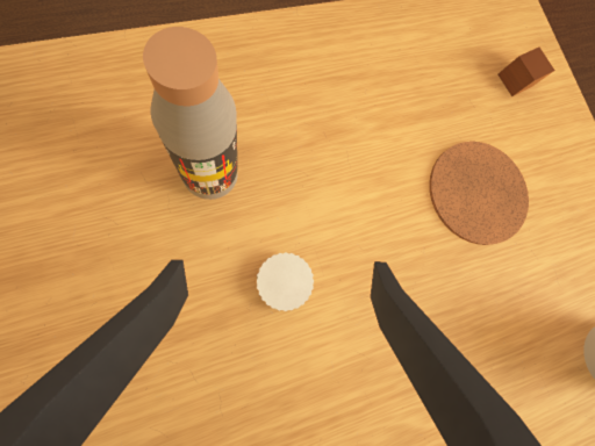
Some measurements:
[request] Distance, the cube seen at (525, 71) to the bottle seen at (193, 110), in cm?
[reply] roughly 33.1 cm
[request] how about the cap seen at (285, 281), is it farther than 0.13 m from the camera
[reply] yep
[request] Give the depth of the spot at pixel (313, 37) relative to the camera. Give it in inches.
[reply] roughly 12.8 in
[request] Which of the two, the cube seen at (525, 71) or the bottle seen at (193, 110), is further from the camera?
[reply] the cube
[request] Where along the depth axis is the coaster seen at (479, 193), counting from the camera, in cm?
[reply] roughly 31.6 cm
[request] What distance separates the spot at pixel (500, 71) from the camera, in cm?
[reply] roughly 35.4 cm
